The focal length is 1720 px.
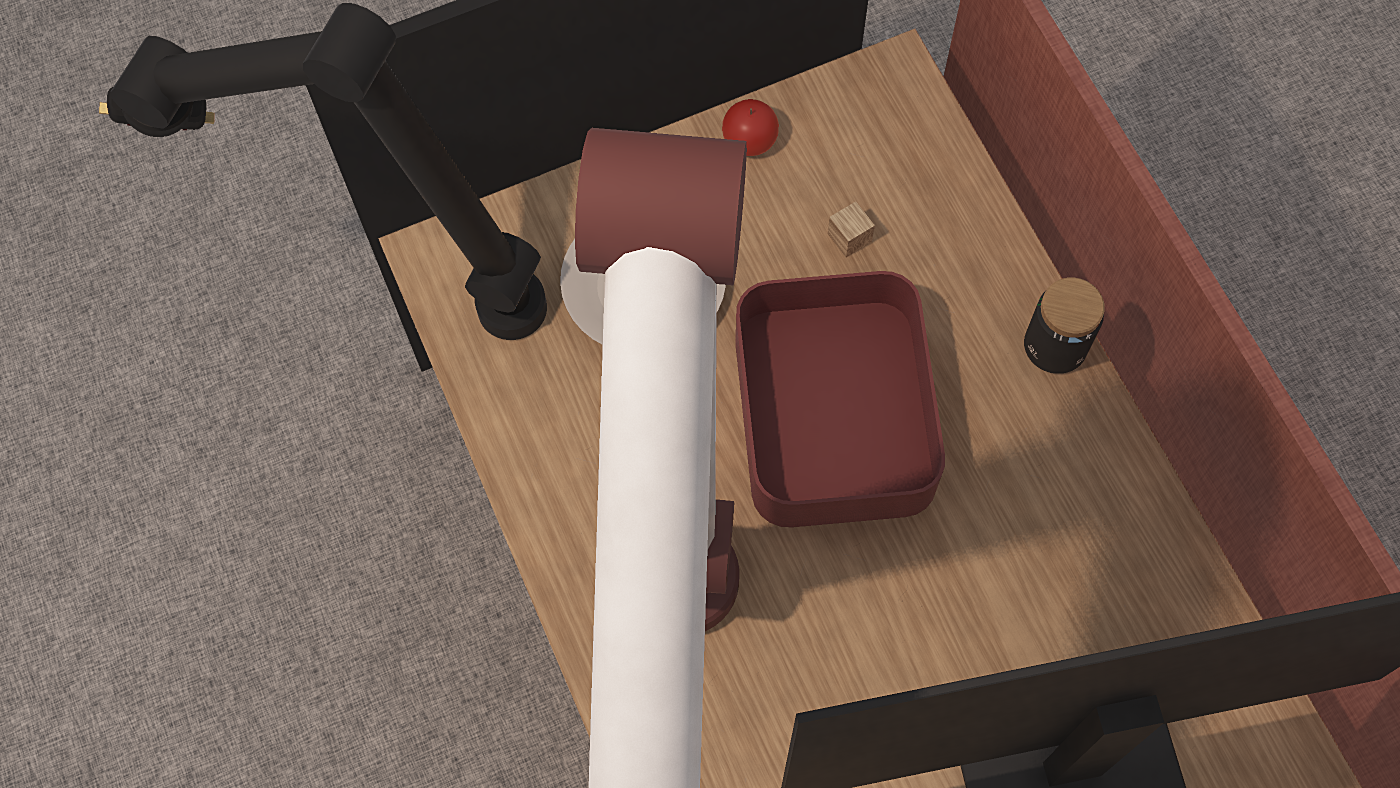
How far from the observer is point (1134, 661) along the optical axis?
1368 mm

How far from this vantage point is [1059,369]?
193.0 cm

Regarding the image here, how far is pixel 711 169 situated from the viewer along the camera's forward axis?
1084 mm

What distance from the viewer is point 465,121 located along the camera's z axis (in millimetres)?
2126

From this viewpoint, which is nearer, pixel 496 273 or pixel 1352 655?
pixel 1352 655

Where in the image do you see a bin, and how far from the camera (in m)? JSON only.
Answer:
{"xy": [838, 399], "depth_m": 1.934}

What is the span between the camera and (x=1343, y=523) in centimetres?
173.0

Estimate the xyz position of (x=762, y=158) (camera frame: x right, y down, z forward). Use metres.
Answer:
(0.075, -0.281, 2.057)

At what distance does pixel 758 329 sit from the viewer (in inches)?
77.48

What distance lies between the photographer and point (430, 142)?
1.68 metres

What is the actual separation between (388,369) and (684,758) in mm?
1681

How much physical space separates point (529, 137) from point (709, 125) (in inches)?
10.78

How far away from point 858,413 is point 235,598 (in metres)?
1.10

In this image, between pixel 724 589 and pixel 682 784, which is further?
pixel 724 589

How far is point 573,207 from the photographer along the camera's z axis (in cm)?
203.4

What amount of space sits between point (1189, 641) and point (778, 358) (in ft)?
2.34

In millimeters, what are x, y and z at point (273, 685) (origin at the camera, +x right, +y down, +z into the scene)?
(-619, 423, 2498)

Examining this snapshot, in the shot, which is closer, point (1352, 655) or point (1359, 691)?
point (1352, 655)
